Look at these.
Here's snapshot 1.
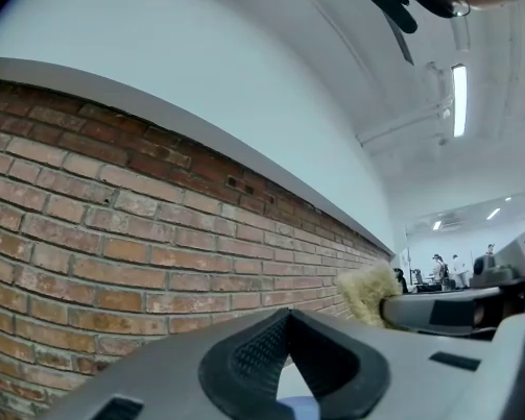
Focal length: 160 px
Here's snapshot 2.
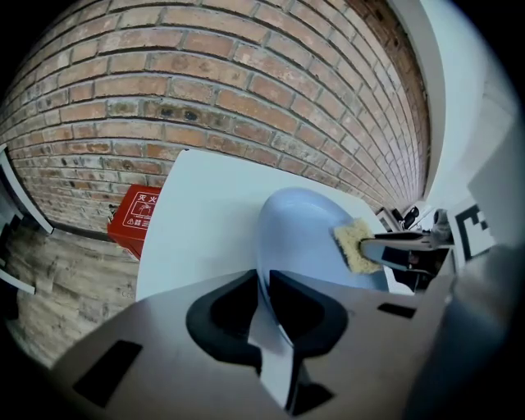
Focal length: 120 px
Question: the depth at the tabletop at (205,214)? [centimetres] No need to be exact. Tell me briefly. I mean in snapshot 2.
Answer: About 14cm.

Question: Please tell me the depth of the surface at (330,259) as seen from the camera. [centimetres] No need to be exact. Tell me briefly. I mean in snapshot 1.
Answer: I'd estimate 89cm.

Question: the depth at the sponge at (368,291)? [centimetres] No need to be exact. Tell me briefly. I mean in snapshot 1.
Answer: 11cm or so.

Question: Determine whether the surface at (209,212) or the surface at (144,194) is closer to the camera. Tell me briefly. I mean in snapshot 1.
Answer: The surface at (144,194) sits closer.

